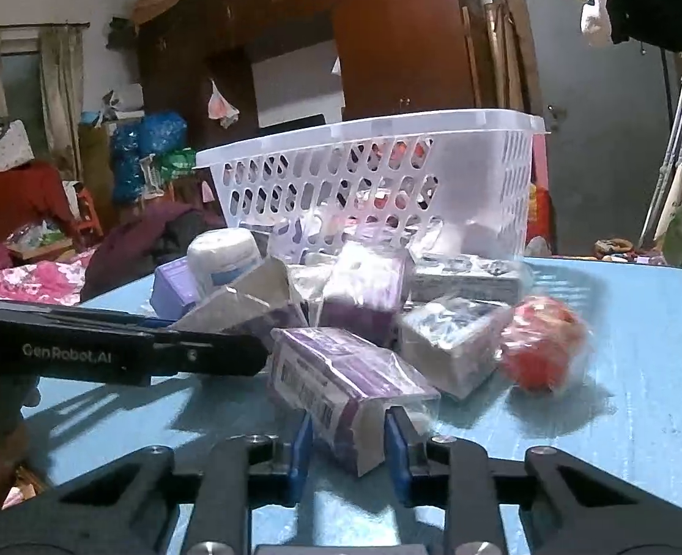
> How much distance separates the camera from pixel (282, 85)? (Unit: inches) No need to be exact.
128
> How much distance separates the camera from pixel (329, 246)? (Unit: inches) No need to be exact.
13
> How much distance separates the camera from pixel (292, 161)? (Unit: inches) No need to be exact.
13
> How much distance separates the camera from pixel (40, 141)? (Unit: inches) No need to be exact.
119
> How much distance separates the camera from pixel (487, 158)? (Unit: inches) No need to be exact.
10
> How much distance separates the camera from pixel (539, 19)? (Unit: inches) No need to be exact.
82
